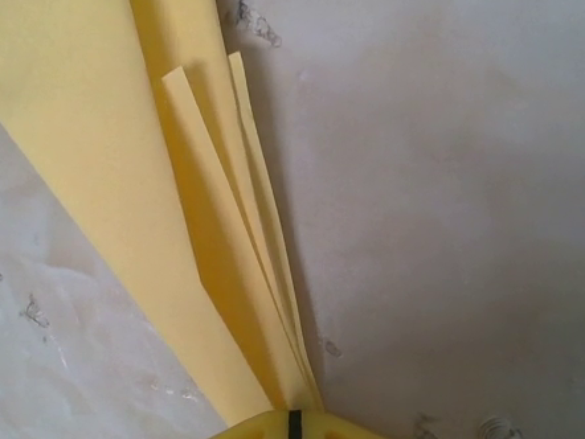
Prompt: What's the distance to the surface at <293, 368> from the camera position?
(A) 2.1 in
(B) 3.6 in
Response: B

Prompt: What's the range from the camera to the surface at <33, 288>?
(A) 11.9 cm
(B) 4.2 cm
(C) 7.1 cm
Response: A

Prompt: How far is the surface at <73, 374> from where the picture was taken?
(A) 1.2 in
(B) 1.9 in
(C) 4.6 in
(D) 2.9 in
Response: C

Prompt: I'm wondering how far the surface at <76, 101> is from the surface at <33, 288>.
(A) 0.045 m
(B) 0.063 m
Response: A

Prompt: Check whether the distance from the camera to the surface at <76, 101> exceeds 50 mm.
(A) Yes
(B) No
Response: A

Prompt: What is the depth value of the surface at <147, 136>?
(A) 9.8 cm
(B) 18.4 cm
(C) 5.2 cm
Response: A

